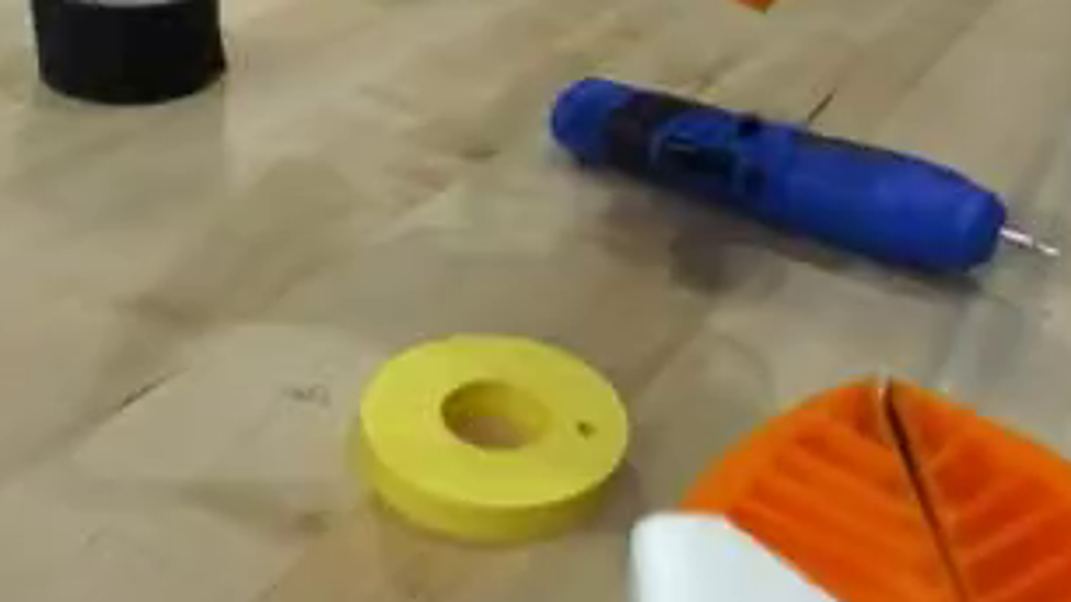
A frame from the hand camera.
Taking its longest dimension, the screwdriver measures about 21.0 cm.
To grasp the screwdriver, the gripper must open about 4.3 cm.
